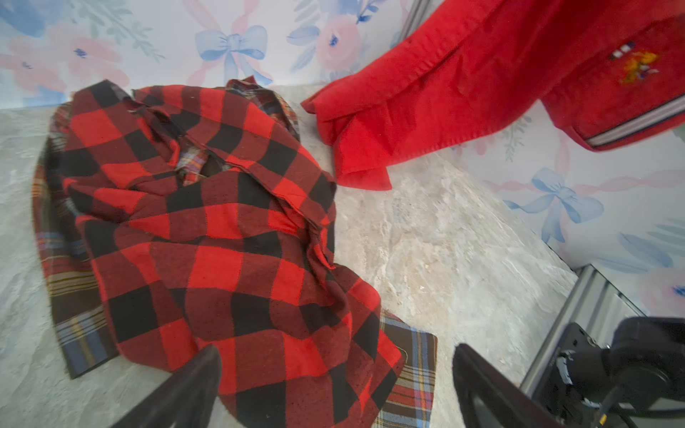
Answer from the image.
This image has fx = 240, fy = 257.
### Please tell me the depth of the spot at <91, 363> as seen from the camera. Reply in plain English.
The spot at <91, 363> lies at roughly 9.2 in from the camera.

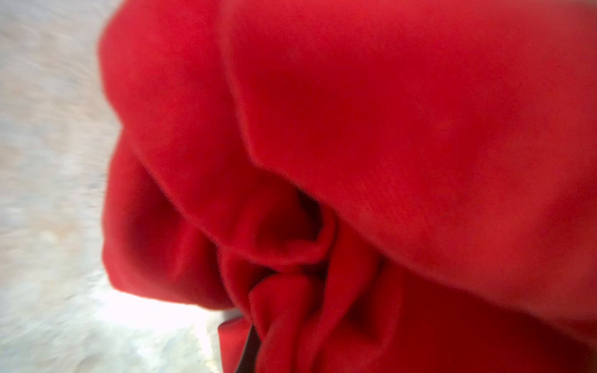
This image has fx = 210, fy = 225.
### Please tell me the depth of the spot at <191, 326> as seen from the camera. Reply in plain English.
The spot at <191, 326> lies at roughly 4.6 in from the camera.

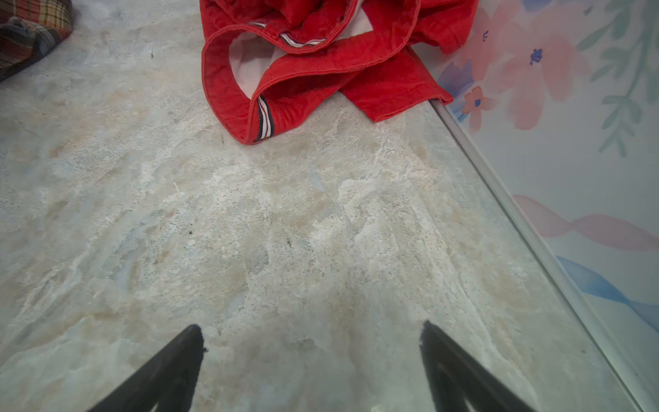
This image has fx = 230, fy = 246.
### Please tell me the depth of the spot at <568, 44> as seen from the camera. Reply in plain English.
The spot at <568, 44> lies at roughly 7.8 in from the camera.

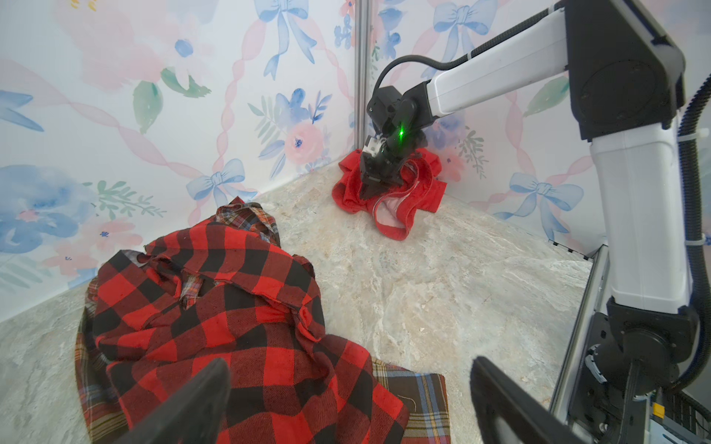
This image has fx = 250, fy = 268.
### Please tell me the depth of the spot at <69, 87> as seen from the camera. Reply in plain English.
The spot at <69, 87> lies at roughly 15.6 in from the camera.

